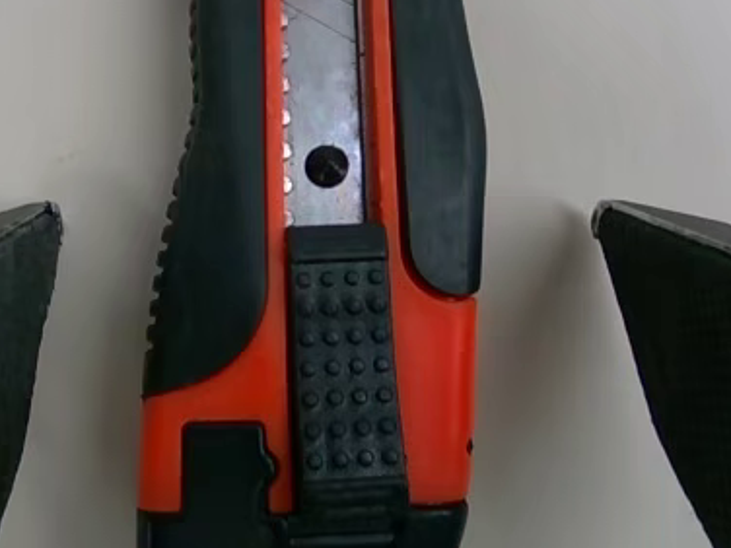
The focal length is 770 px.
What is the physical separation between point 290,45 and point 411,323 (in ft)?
0.114

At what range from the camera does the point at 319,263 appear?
3.21 inches

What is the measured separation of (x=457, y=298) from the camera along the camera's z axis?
3.37 inches

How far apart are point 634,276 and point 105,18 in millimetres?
78

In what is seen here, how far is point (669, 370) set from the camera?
90 millimetres

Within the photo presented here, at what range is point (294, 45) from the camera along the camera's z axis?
0.288 feet

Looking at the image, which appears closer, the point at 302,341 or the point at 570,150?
the point at 302,341

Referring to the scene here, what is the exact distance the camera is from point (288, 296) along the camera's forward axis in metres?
0.082

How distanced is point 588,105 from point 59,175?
0.254 feet

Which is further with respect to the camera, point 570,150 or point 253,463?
point 570,150

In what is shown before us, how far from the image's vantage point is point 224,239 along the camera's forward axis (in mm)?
81

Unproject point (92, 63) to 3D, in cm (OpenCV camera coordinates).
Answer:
(-3.8, -2.9, 10.2)

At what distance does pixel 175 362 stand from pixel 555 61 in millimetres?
73

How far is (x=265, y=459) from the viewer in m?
0.079

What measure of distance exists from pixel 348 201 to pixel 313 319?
0.56 inches

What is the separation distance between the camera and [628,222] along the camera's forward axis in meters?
0.097

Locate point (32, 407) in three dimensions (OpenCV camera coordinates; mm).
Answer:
(-43, 17, 98)

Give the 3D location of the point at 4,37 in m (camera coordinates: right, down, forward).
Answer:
(-0.050, -0.033, 0.100)

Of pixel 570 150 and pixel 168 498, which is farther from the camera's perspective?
pixel 570 150

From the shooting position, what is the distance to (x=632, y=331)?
9.8 centimetres
